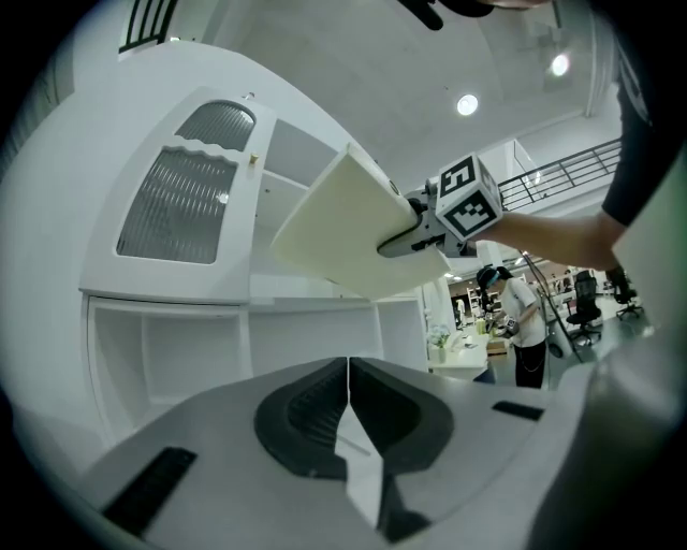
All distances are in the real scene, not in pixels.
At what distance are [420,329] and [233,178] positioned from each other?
0.865 metres

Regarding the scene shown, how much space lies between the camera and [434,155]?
3918mm

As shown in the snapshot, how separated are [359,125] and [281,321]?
500.8 cm

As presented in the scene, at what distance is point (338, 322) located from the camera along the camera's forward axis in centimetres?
68.7

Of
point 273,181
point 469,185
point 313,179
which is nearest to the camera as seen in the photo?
point 469,185

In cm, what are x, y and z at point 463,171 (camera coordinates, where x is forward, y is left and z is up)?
(15.0, -14.2, 12.6)

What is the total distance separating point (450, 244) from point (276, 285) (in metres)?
0.515

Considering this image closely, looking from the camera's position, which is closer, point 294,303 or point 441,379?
point 441,379

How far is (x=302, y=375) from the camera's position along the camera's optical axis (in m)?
0.077

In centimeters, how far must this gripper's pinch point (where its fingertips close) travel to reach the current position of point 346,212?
18.2

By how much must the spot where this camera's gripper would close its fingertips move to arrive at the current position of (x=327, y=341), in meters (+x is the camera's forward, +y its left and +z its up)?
(0.516, 0.080, -0.212)

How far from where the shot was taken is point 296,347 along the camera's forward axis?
0.531 meters

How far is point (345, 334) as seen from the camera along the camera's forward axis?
69.4 cm

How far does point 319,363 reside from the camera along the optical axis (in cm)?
9.4

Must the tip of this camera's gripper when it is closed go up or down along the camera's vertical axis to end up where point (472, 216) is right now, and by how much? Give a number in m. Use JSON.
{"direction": "up", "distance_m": 0.124}

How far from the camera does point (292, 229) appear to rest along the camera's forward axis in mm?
257

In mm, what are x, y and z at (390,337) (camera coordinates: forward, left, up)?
(821, -239, -335)

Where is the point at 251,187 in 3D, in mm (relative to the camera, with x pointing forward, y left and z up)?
(298, 204, 192)

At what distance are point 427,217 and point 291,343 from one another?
21.32 inches

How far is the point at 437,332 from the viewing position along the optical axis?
1.066 metres

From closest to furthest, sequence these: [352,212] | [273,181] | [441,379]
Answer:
1. [441,379]
2. [352,212]
3. [273,181]

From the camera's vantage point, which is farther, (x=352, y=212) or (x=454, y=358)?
(x=454, y=358)

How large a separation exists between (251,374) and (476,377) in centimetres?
125.1

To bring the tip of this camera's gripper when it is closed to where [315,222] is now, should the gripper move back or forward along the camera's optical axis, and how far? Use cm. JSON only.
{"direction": "forward", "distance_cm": 13.2}

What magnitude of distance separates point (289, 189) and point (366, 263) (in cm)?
31.4

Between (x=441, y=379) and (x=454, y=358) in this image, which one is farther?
(x=454, y=358)

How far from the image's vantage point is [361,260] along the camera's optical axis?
12.09 inches
